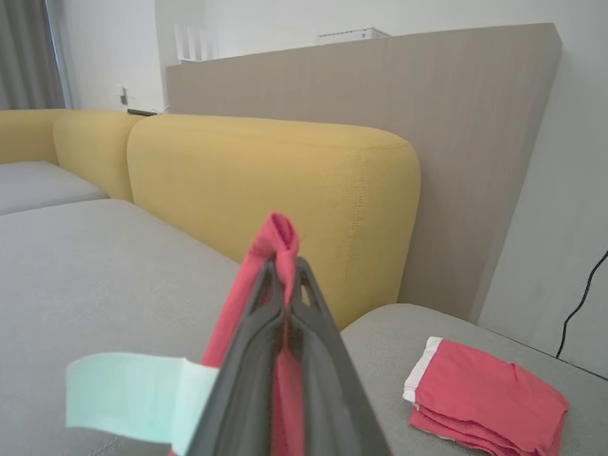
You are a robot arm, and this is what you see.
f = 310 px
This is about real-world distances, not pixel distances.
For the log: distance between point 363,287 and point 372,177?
In the real scene, point 363,287 and point 372,177 are separated by 25.3 centimeters, point to point.
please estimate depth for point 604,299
The z-distance from the camera to point 604,299 is 79.0 centimeters.
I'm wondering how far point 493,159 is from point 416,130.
The distance from point 416,130 to point 493,159 is 19.1 centimeters.
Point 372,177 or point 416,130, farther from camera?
Of the two, point 372,177 and point 416,130, the farther is point 416,130.
